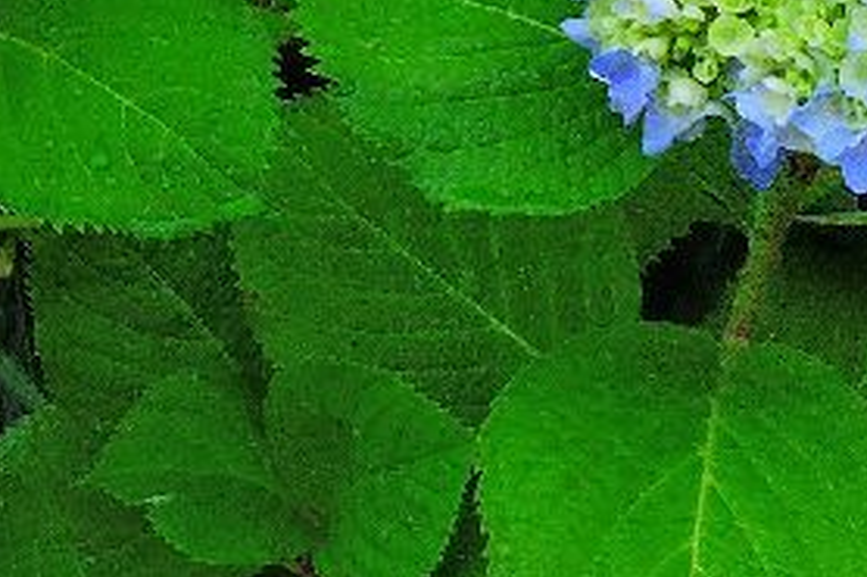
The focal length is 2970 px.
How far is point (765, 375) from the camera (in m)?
0.82
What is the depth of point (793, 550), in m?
0.79
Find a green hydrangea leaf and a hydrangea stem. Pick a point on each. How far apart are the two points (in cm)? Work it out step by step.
Green hydrangea leaf: pixel (687, 556), depth ~ 78.4 cm
Hydrangea stem: pixel (765, 251), depth ~ 85.1 cm
Offset in the image plane ~ 8.8 cm
Depth offset = 85.1 - 78.4 = 6.7 cm
Total distance = sqrt(offset in the image plane**2 + depth offset**2) = sqrt(8.8**2 + 6.7**2) = 11.1 cm
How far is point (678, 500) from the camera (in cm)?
79.2
